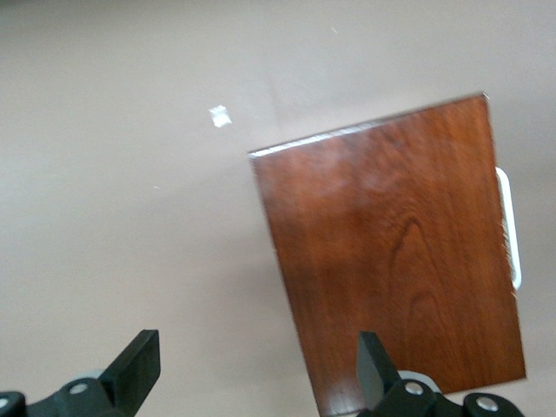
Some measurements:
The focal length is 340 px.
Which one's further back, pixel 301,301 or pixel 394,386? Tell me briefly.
pixel 301,301
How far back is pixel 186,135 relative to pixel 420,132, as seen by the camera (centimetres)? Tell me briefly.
Depth difference is 21.6 cm.
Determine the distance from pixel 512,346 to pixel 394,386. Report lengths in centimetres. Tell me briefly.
approx 38.2 cm
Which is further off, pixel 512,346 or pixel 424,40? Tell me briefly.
Pixel 424,40 is further.
